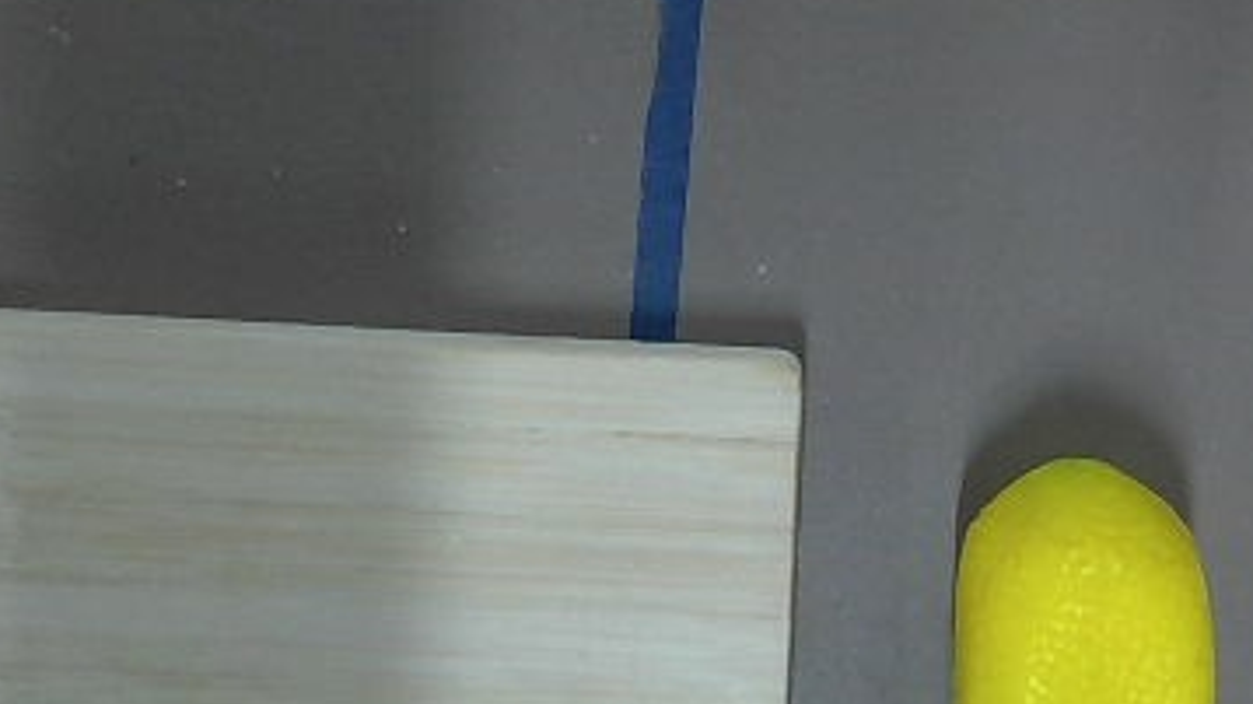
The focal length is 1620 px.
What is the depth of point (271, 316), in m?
0.347
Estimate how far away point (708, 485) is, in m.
0.342
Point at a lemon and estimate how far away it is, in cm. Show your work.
Location: (1086, 625)
Edges: (957, 667), (1212, 667)
Span in the image = 1212 - 957 = 255 px
Real span ≈ 5.0 cm
Distance = focal length × real span / span in the image = 1620 × 5.0 / 255 = 31.8 cm
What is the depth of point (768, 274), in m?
0.347
